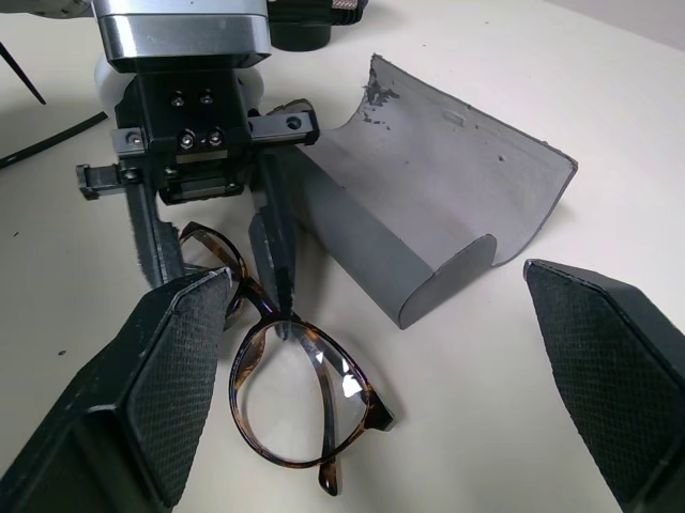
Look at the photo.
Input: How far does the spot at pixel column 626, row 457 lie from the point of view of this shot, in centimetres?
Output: Approximately 6.7 cm.
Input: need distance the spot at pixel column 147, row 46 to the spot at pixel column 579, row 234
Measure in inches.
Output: Approximately 8.2 in.
